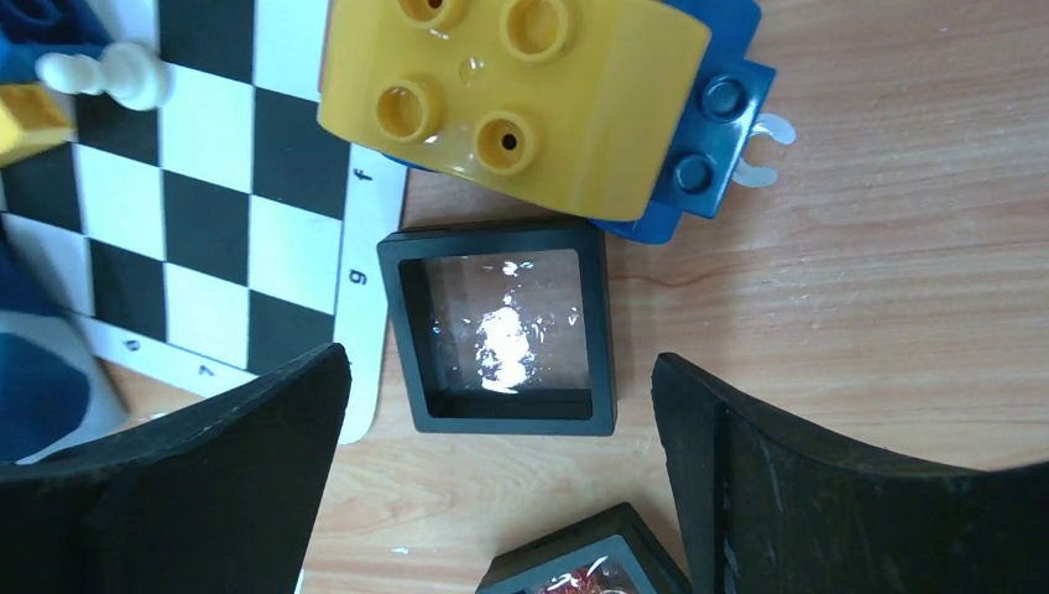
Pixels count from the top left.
**Question:** Width of the black-framed glossy box seen at (507, 365) please. Use centimetres.
**Answer:** roughly 7.0 centimetres

